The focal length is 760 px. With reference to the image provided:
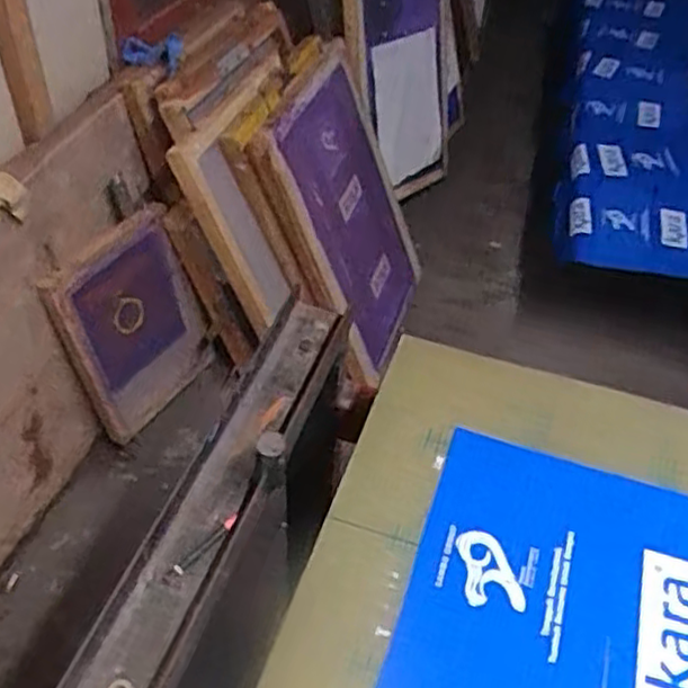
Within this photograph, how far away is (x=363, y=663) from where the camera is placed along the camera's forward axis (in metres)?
0.548

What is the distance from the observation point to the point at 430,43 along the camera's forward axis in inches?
70.34

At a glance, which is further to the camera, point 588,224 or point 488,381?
point 588,224

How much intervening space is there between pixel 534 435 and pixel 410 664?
0.778ft

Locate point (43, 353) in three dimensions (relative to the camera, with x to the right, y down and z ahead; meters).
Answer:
(-0.531, 0.016, 1.341)

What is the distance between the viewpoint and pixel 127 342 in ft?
4.697

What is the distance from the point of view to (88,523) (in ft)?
4.881

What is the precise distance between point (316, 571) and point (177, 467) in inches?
40.68

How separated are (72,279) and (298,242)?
0.411 metres

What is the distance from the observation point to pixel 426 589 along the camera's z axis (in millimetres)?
589

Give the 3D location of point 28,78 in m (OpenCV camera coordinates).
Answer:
(-0.502, -0.423, 1.193)

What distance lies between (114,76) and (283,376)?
3.060 ft

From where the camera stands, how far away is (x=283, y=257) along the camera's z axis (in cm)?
145.6

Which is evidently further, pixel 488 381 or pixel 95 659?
pixel 488 381

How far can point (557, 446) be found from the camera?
0.682 m

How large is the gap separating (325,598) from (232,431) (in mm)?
164

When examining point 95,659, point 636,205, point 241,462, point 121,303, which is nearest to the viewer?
point 95,659

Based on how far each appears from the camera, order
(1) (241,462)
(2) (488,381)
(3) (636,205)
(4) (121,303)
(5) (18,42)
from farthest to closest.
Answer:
(3) (636,205) > (4) (121,303) > (5) (18,42) > (2) (488,381) > (1) (241,462)

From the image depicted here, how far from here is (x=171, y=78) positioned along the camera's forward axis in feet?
4.399

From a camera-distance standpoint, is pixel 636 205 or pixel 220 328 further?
pixel 636 205

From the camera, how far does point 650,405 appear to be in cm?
71.9

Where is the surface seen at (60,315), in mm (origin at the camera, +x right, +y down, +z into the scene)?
(-503, -50, 1342)

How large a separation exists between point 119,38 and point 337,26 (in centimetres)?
43.8
